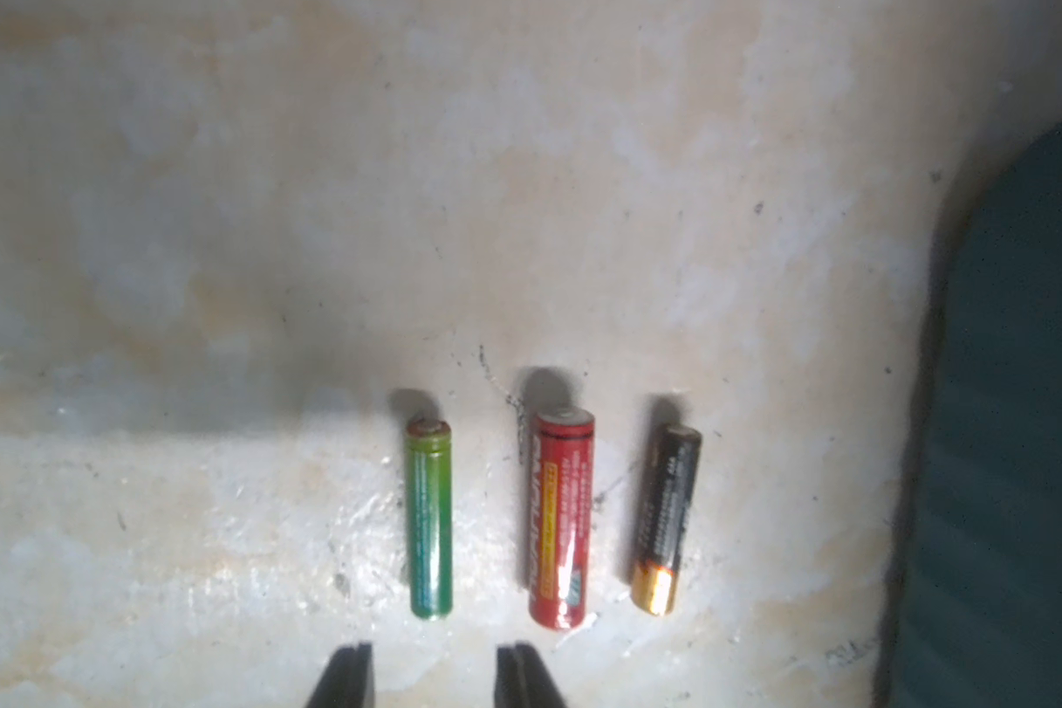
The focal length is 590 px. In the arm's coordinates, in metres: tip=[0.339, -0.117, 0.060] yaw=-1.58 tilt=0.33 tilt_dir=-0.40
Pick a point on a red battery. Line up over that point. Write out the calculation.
Red battery: at (560, 468)
Spot straight below the gripper: (428, 551)
Error right in the image ~ 0.028 m
Error up in the image ~ 0.019 m
Image right, in the arm's axes = (cos(yaw), sin(yaw)) = (cos(-1.58), sin(-1.58)) = (-0.009, -1.000)
Image up, in the arm's axes = (-sin(yaw), cos(yaw)) = (1.000, -0.009)
Move = error right * image right + error up * image up = 0.028 * (-0.009, -1.000) + 0.019 * (1.000, -0.009) = (0.019, -0.028) m
Goal = tip + move = (0.339, -0.117) + (0.019, -0.028) = (0.358, -0.145) m
Length of the move = sqrt(0.019**2 + (-0.028)**2) = 0.034 m
Lined up already (within 0.02 m)? 0.034 >= 0.02, so no
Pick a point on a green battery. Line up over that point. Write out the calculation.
Green battery: at (427, 432)
Spot straight below the gripper: (428, 551)
Error right in the image ~ 0.000 m
Error up in the image ~ 0.027 m
Image right, in the arm's axes = (cos(yaw), sin(yaw)) = (cos(-1.58), sin(-1.58)) = (-0.009, -1.000)
Image up, in the arm's axes = (-sin(yaw), cos(yaw)) = (1.000, -0.009)
Move = error right * image right + error up * image up = 0.000 * (-0.009, -1.000) + 0.027 * (1.000, -0.009) = (0.027, 0.000) m
Goal = tip + move = (0.339, -0.117) + (0.027, 0.000) = (0.366, -0.117) m
Length of the move = sqrt(0.027**2 + 0.000**2) = 0.027 m
Lined up already (within 0.02 m)? 0.027 >= 0.02, so no
